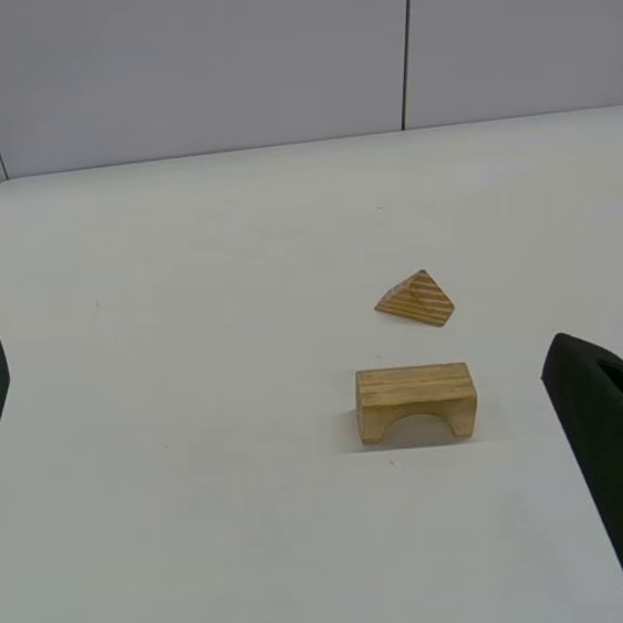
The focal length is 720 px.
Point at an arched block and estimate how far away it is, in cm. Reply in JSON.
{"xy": [416, 402], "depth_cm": 37.3}
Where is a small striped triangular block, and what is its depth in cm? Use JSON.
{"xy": [416, 300], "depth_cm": 47.4}
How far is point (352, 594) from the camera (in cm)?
32.5
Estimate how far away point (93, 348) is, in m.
0.490
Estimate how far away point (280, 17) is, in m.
0.635
